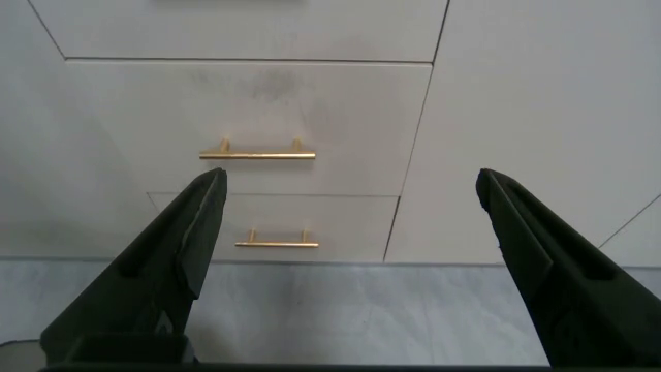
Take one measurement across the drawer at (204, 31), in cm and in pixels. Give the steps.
True size ≈ 38.8 cm
Endpoints: (50, 31), (439, 31)
Size in the image = 439 - 50 = 389 px
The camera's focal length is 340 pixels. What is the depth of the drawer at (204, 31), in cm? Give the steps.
Depth = focal length · true size / size in the image = 340 · 38.8 / 389 = 33.9 cm
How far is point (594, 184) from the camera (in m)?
0.540
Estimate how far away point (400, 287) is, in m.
0.714
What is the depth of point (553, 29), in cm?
33.5
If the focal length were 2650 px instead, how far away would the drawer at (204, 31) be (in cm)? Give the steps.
Depth = focal length · true size / size in the image = 2650 · 38.8 / 389 = 264.3 cm
